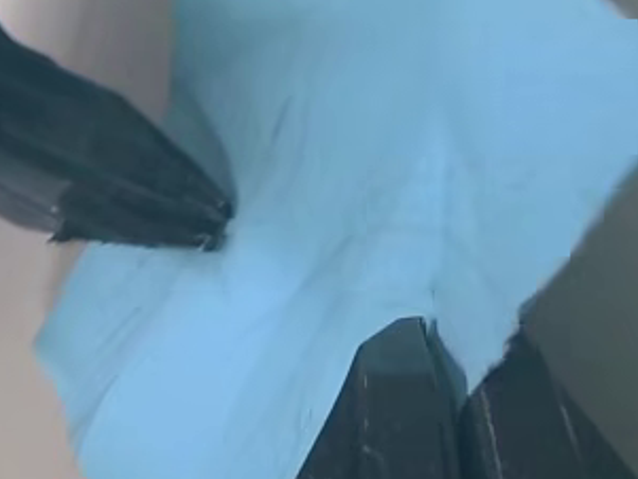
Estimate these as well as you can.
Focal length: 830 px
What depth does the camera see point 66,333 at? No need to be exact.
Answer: Looks like 21 cm.
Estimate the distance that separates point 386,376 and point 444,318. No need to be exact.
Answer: Looks like 1 cm.
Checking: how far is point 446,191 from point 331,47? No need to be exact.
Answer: About 5 cm, straight-line.
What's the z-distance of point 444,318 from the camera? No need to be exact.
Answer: Point 444,318 sits about 8 cm away.
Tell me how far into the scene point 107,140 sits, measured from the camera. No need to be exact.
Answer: Maybe 17 cm.
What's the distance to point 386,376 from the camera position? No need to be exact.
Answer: It's 7 cm away.
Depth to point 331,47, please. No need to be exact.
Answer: 14 cm, roughly.
